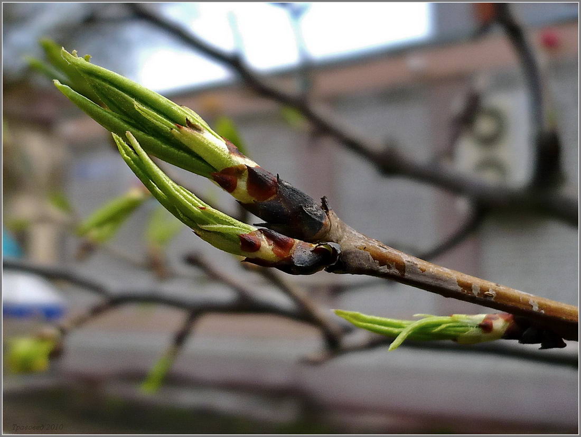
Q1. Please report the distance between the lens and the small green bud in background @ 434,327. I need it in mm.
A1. 91 millimeters

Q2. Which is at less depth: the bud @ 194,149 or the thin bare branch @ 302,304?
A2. the bud

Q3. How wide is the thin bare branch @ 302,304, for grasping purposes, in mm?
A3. 3 millimeters

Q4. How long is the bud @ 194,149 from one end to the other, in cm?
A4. 3.4 centimeters

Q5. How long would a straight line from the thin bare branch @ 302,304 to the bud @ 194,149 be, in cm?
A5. 10.1 centimeters

